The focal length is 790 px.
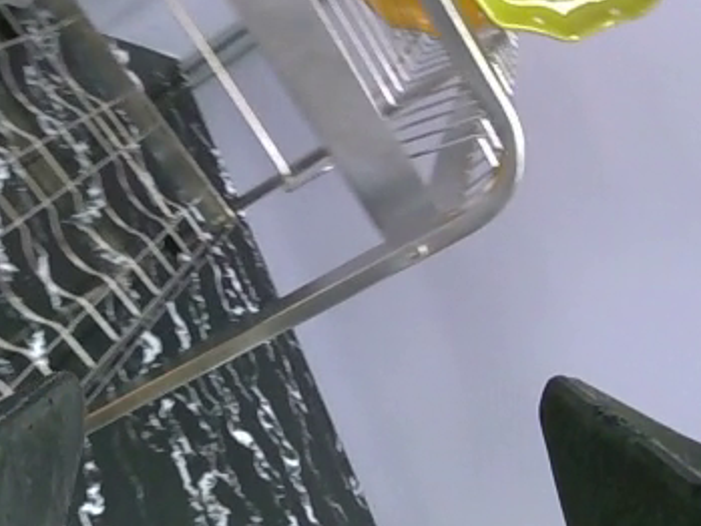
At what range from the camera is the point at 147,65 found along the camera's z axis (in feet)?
3.039

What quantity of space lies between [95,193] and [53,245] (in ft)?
0.307

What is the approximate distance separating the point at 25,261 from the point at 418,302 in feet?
1.454

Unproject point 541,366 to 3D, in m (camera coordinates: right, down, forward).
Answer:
(0.207, 0.113, 0.852)

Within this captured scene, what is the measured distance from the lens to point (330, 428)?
35.88 inches

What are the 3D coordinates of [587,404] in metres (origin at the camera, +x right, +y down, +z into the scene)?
(0.039, 0.023, 0.128)

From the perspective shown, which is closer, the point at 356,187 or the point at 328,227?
the point at 356,187

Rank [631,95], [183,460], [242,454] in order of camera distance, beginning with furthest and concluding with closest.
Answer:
[631,95]
[242,454]
[183,460]

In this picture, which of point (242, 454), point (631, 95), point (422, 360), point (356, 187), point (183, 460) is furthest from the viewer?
point (422, 360)

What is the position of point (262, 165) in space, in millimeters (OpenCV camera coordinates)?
(-111, -121, 981)

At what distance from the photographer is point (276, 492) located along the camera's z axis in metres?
0.770

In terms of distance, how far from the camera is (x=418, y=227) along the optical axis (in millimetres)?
339

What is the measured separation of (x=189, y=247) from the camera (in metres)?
0.810

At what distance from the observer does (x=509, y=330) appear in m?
0.864

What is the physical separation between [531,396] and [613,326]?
116 mm

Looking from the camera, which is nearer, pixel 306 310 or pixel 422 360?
pixel 306 310

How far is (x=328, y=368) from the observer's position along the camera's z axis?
0.946 metres

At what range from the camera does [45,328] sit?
612 mm

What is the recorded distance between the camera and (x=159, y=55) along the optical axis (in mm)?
960

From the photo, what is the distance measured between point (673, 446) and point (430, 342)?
798 millimetres

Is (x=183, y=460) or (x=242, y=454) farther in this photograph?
(x=242, y=454)

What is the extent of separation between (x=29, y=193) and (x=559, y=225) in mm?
527

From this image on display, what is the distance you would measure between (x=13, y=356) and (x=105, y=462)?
0.360 ft
